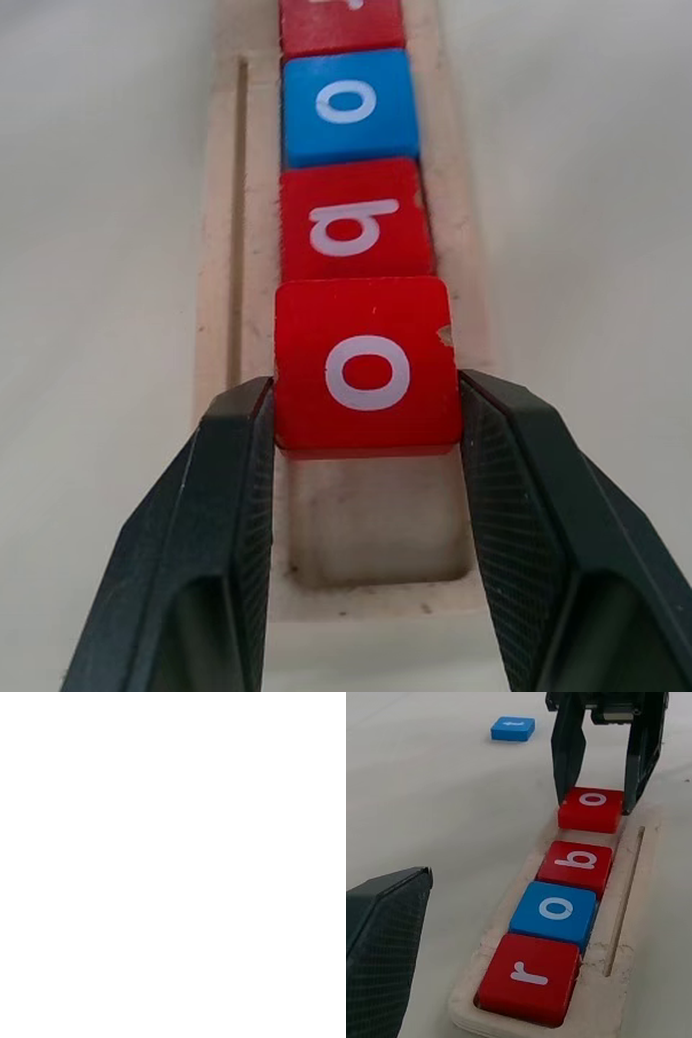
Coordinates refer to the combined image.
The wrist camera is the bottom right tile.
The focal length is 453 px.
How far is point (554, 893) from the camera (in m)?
0.19
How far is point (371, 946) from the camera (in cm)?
6.8
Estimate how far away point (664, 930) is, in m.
0.18
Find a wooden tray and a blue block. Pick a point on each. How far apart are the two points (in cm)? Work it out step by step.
Wooden tray: pixel (636, 925), depth: about 17.7 cm
Blue block: pixel (513, 729), depth: about 34.4 cm
Difference across the image: about 14.1 cm
Depth difference = 34.4 - 17.7 = 16.7 cm
Distance = sqrt(difference across the image^2 + depth difference^2) = sqrt(14.1^2 + 16.7^2) = 21.9 cm
